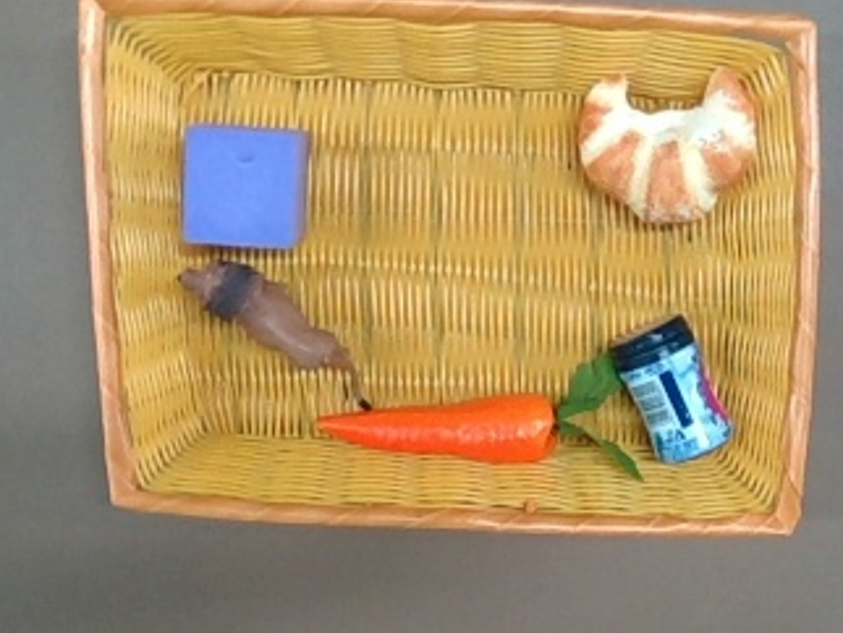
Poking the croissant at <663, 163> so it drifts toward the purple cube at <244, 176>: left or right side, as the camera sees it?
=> right
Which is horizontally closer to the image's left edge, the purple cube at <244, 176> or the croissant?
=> the purple cube
